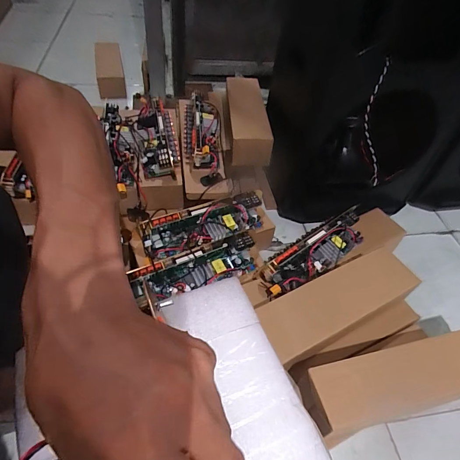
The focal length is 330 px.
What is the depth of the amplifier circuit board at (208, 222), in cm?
68.7
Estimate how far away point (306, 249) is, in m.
0.642
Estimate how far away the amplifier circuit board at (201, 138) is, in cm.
78.9
